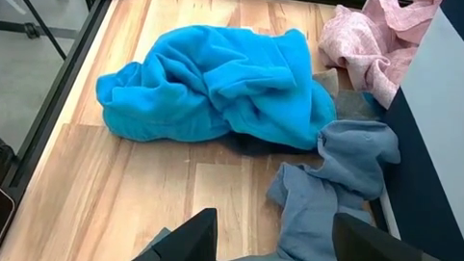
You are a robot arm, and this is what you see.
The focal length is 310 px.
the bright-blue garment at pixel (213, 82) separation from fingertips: 18.4 centimeters
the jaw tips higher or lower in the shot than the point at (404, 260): higher
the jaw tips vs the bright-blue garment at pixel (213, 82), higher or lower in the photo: lower
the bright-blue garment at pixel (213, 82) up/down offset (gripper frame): 3.3 centimeters up
